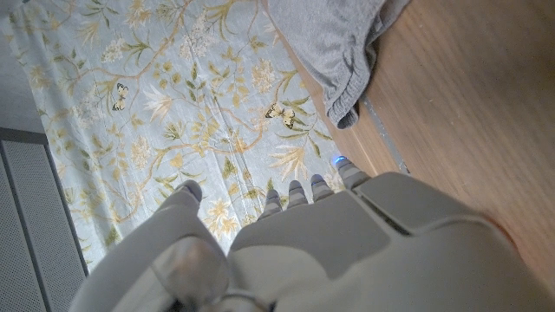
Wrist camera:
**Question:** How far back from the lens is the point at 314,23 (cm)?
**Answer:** 27.4 centimetres

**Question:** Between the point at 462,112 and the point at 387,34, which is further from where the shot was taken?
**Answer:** the point at 387,34

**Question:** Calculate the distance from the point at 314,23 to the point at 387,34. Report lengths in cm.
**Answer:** 13.9 centimetres

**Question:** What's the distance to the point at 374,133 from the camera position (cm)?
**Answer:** 27.6 centimetres

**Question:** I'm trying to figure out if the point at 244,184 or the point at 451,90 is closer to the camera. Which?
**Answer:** the point at 451,90

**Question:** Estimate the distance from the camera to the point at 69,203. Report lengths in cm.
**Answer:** 61.3 centimetres

